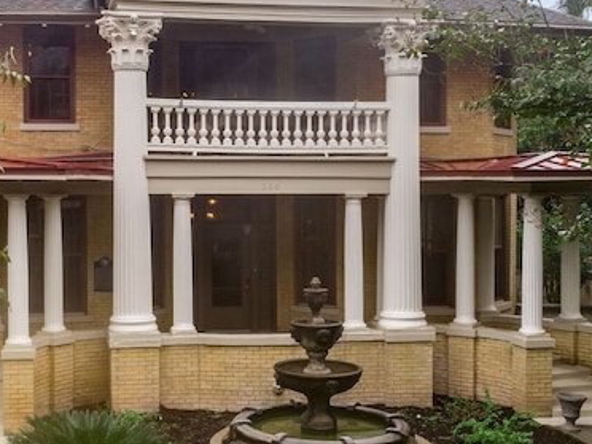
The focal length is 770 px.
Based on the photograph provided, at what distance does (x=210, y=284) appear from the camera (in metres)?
17.0

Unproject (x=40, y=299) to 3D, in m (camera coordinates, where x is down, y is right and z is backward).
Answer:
(1.66, -5.43, -15.94)

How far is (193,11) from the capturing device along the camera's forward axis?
1378 cm

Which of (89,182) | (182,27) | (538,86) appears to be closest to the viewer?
(538,86)

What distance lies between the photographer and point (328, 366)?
37.7 feet

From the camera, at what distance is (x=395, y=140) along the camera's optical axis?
47.9 feet

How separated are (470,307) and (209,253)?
564 cm

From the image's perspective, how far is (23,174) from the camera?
40.5ft

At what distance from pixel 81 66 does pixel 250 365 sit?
713cm

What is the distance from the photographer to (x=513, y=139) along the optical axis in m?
19.0

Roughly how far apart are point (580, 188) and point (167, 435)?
826 cm

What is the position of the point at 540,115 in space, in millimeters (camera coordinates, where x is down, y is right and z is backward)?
(-1284, 2935, -9668)

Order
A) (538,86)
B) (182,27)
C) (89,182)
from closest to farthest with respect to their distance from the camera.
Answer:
(538,86) < (89,182) < (182,27)

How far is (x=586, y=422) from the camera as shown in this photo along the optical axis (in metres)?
13.8

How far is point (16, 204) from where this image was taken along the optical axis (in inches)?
499

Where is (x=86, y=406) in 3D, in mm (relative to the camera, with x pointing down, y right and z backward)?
(3356, -3797, -13625)

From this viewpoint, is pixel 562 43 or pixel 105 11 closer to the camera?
pixel 562 43

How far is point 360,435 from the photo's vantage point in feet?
35.9

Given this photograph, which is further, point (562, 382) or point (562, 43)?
point (562, 382)

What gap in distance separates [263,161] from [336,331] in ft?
13.4

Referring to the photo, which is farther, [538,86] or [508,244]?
[508,244]

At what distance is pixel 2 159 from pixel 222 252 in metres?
5.57

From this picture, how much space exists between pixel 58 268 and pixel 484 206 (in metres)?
9.64
